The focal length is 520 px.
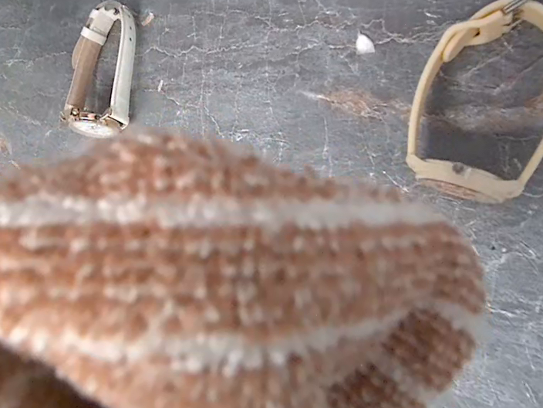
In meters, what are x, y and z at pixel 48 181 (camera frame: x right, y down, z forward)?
(-0.028, -0.003, 0.061)

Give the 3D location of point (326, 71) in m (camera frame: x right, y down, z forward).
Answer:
(0.028, -0.070, 0.296)

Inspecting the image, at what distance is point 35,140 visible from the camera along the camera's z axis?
1.192 feet

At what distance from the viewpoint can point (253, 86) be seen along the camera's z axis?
12.20 inches

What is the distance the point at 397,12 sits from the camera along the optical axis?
0.286 m

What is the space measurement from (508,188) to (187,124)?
0.173 m

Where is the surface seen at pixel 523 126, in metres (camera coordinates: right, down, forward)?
(0.111, -0.034, 0.263)

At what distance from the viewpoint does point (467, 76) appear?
0.272m

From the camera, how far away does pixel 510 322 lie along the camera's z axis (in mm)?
258

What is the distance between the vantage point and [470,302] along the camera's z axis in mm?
88

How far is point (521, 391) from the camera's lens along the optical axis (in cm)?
25.5

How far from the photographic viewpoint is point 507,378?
257 mm

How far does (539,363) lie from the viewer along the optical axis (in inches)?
9.98

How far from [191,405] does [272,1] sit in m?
0.287
